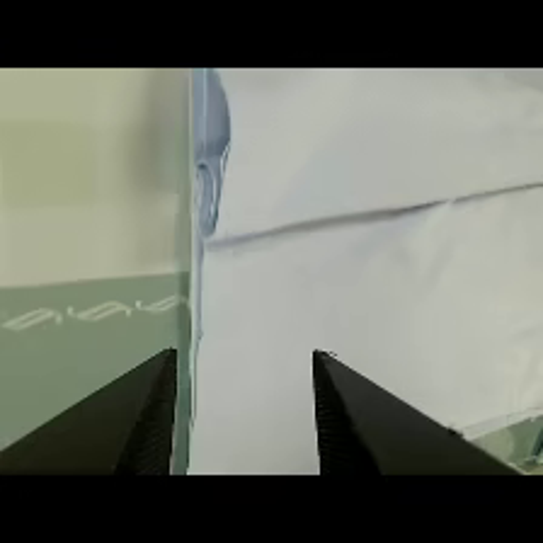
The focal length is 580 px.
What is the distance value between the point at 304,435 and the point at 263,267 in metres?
0.138

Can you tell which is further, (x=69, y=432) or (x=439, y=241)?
(x=439, y=241)

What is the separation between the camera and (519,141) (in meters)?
0.389

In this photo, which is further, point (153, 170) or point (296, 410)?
point (296, 410)

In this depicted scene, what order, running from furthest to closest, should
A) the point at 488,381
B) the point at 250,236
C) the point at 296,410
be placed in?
the point at 488,381
the point at 296,410
the point at 250,236

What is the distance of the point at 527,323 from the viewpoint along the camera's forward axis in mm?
480

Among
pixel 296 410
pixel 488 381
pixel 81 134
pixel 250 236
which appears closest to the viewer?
pixel 81 134

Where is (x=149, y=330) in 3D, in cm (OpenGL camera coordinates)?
(-5.6, -2.7, -31.1)

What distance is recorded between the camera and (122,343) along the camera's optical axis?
30.6cm

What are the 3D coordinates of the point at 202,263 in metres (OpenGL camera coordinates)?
(-0.027, 0.010, -0.310)

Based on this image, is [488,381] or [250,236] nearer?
[250,236]

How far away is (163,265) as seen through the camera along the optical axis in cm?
29.9

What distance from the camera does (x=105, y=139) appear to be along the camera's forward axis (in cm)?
25.9

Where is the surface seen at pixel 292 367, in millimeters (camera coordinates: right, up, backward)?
(25, -55, -371)

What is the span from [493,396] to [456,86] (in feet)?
0.918

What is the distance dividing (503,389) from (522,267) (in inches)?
4.62

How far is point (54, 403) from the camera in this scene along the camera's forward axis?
30.1 centimetres

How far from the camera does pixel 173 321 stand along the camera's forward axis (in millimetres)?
316

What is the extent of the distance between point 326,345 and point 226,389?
72 mm

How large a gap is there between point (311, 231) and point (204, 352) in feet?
0.305

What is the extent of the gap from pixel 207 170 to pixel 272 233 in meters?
0.056

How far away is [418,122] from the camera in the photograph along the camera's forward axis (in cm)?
34.1

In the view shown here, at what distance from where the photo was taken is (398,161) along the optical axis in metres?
0.347
